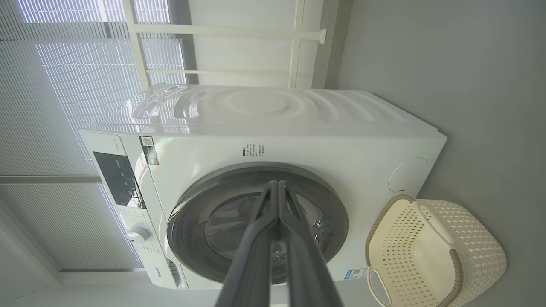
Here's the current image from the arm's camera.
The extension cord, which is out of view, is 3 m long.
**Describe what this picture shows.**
A sideways view of a white front-loading washing machine on a grey floor, with a cream basket in front of it, blinds behind it and a dark gripper in the foreground.

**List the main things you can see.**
washing machine, laundry basket, window blinds, white rails, gripper

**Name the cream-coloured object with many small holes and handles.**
a laundry basket

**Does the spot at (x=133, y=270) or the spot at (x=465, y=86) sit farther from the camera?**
the spot at (x=133, y=270)

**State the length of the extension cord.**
3 m

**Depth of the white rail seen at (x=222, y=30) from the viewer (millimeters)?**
about 1156 mm

